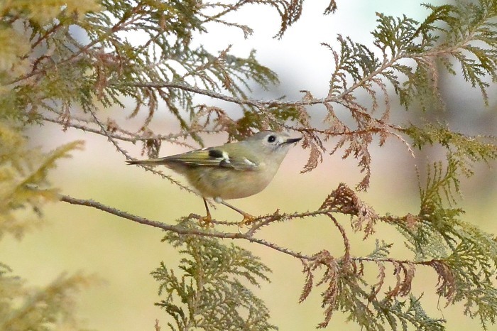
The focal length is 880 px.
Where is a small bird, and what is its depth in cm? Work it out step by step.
Location: (230, 167)
Endpoints: (128, 163), (301, 138)
Size in the image = sqrt((301 - 128)^2 + (163 - 138)^2) = 175 px
Physical size: about 8.9 cm
Distance = focal length * physical size / size in the image = 880 * 8.9 / 175 = 44.8 cm
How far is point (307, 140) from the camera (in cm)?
38.8
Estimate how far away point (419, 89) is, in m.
0.40
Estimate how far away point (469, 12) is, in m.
0.39
